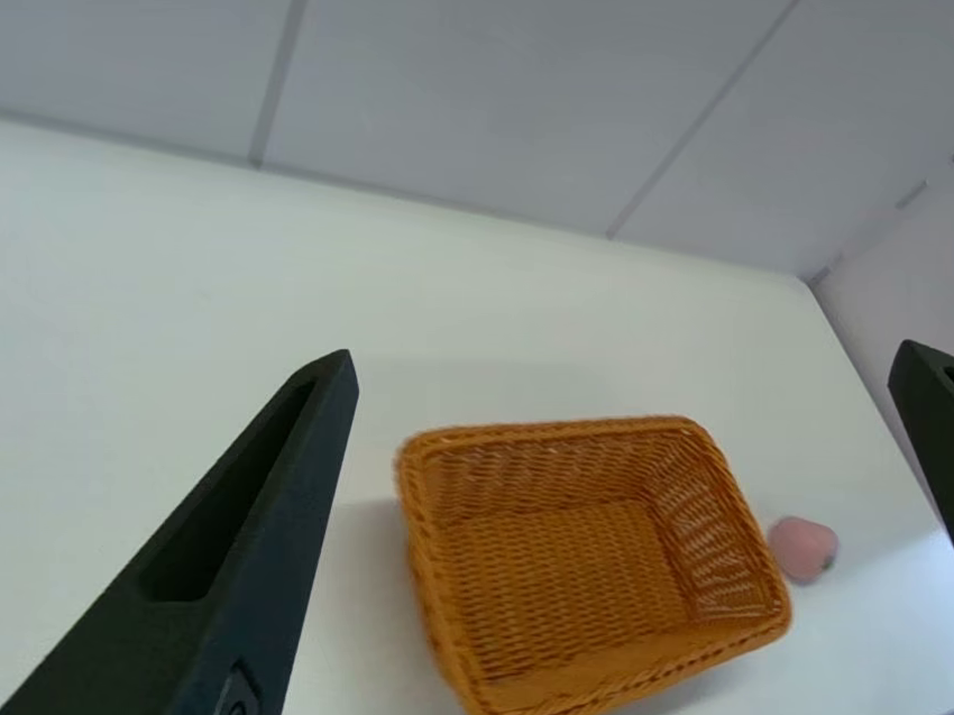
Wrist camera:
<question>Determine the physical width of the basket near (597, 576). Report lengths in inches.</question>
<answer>7.5 inches</answer>
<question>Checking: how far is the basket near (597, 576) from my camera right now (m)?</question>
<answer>0.565 meters</answer>
